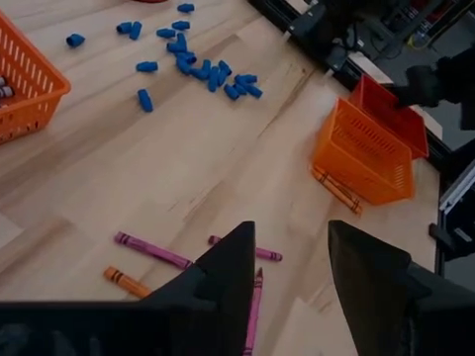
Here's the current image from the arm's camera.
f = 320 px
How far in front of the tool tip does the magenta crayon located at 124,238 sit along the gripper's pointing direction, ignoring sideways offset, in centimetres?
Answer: 14.6 cm
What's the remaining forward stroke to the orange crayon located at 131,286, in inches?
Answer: 4.7 in
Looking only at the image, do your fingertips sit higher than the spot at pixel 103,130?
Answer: No
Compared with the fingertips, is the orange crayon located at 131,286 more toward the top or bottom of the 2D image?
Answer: Bottom
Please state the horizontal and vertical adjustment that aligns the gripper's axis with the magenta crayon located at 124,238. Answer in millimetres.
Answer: 134 mm to the left, 86 mm down
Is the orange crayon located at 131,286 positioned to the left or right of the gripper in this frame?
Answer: Left
